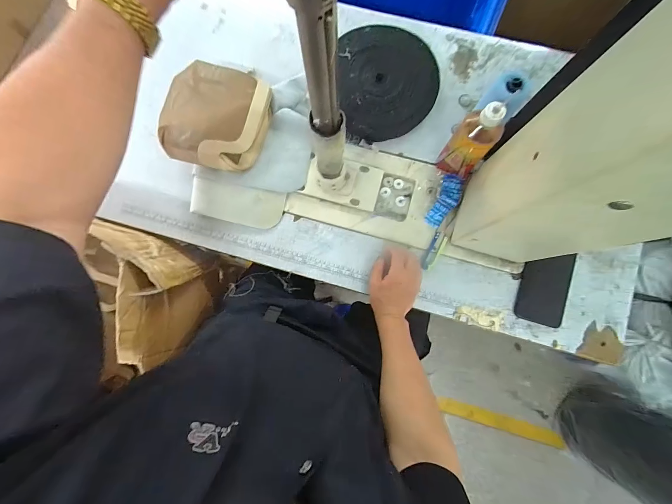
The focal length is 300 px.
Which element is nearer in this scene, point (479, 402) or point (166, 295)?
point (166, 295)

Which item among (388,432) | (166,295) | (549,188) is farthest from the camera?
(166,295)

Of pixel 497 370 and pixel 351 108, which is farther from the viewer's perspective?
pixel 497 370

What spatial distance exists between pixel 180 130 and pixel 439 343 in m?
1.21

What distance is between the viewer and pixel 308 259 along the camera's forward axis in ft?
2.00

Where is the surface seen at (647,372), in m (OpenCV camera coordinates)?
(0.891, 0.343, 0.854)

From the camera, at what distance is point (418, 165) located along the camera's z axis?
0.62m

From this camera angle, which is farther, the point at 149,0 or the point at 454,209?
the point at 454,209

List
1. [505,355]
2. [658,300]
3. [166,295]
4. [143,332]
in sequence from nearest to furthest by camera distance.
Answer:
[143,332] < [166,295] < [658,300] < [505,355]

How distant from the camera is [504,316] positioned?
578 millimetres

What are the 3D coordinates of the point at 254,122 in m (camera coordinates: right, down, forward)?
(-0.158, -0.249, 0.575)

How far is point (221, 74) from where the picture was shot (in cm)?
59.3

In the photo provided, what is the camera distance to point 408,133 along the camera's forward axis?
0.62m

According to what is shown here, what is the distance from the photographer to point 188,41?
654mm

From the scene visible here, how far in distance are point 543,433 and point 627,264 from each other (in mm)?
943

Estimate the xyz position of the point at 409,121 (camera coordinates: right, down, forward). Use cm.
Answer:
(15.0, -26.8, 61.3)

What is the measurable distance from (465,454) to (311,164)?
1292mm

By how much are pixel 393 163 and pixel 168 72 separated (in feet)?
1.70

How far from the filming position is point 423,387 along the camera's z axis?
46.2 centimetres

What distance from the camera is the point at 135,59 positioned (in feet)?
0.89

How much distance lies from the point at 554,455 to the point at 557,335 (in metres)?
0.96

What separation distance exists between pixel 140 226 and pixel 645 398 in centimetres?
141.1

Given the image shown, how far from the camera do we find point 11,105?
21.6 centimetres
